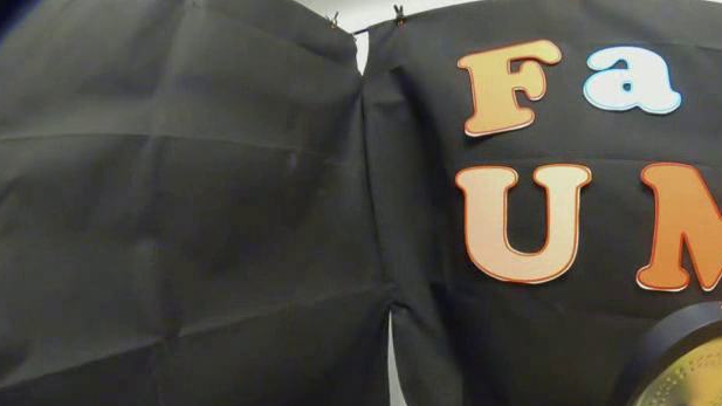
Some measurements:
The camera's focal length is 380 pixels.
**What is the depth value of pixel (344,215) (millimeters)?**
roughly 972 mm

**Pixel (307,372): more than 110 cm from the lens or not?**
no

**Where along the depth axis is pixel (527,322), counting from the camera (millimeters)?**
roughly 766 mm

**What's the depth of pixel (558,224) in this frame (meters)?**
roughly 0.730 m

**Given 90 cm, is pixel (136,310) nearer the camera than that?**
yes

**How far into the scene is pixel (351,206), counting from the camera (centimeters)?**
roughly 100.1 cm

